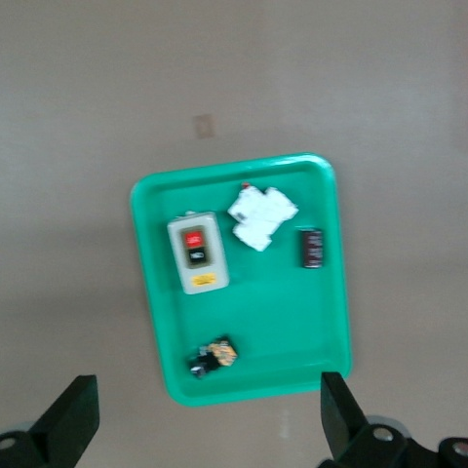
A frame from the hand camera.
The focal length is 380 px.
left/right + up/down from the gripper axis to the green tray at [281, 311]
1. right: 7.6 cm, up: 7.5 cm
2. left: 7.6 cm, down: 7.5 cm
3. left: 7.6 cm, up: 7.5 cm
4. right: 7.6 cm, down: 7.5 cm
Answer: 4. right: 7.6 cm, down: 7.5 cm
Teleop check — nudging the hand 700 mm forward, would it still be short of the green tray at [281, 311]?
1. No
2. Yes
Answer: 1. No
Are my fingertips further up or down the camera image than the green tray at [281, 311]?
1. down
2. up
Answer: 1. down
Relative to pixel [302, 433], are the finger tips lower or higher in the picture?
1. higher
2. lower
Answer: 1. higher
